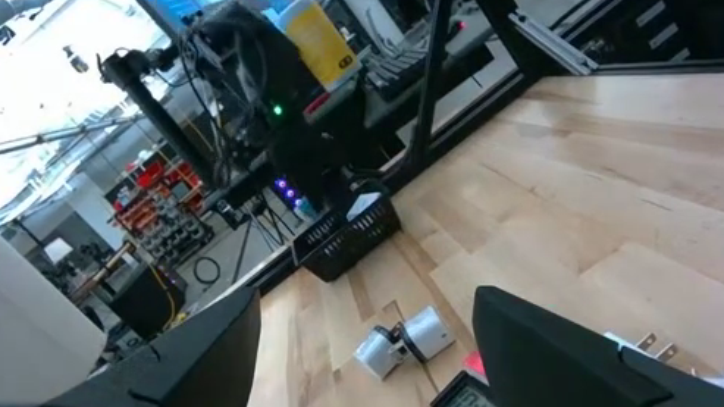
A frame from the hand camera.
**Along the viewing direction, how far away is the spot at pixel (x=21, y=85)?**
136.8 inches

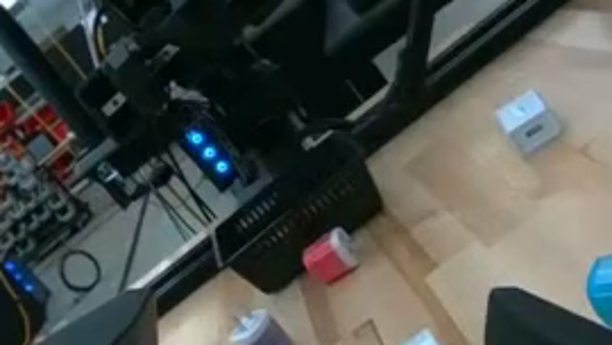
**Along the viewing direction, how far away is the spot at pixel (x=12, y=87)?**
155.3 inches

